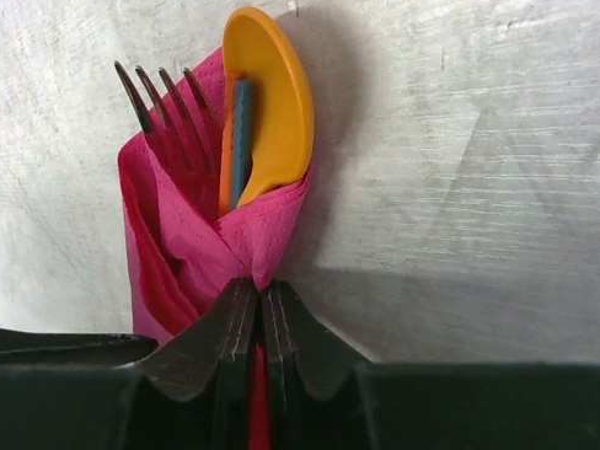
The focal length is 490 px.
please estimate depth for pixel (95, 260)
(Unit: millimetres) 254 mm
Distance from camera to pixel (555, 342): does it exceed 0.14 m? No
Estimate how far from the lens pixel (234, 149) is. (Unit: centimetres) 13.6 cm
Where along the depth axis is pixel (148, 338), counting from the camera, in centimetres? 16.7 cm
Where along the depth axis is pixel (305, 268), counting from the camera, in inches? 5.8 in
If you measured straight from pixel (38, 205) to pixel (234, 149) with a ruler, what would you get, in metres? 0.207 m
